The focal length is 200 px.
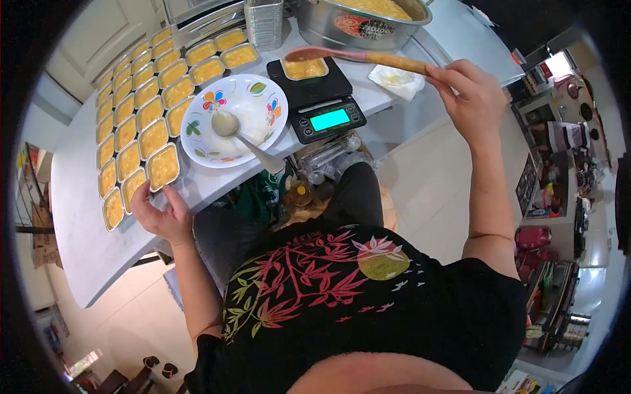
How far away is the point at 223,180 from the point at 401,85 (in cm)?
39.8

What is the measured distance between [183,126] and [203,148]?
5.5cm

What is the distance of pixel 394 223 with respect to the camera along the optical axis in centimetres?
113.2

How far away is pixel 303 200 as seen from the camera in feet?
2.87

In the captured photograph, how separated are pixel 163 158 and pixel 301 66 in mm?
292

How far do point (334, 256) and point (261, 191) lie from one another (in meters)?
0.66

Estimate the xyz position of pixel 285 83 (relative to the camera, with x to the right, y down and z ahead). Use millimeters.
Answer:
(-69, -220, 316)

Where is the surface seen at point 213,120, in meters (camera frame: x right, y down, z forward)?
(-0.192, -0.148, 0.295)

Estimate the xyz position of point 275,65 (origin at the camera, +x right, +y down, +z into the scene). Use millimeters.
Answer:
(-90, -264, 311)

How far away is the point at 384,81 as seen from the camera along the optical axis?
0.37 meters

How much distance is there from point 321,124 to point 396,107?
1.369ft

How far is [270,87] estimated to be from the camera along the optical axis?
284 mm

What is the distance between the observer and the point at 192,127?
262 mm

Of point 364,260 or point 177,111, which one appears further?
point 177,111

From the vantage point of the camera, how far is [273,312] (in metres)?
0.19

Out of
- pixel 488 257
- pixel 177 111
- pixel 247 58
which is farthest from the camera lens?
pixel 247 58

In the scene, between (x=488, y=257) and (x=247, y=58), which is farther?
(x=247, y=58)

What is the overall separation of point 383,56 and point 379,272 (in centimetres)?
26.4

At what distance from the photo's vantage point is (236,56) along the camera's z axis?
31.2cm

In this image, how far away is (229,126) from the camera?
302 mm

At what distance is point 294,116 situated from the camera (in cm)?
32.1

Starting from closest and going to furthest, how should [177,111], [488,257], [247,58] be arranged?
[488,257] → [177,111] → [247,58]
